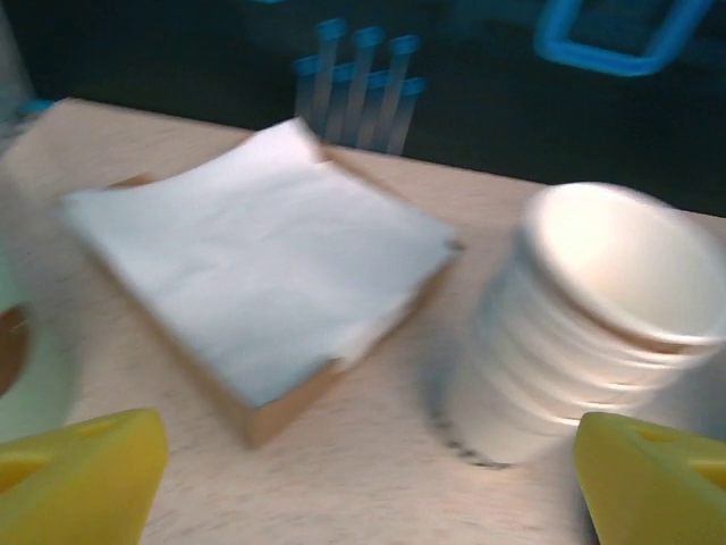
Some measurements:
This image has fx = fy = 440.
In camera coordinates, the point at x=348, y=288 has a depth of 12.3 in.
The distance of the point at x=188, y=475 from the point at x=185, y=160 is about 12.2 in.
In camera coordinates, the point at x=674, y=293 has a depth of 7.6 in.
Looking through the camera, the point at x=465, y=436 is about 10.3 in away.
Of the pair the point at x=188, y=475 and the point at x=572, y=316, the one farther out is the point at x=188, y=475.
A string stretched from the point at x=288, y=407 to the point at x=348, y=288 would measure 3.6 in.
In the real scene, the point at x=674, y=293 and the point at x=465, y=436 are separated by 5.4 in, point to point.
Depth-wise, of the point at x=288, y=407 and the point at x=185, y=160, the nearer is the point at x=288, y=407.
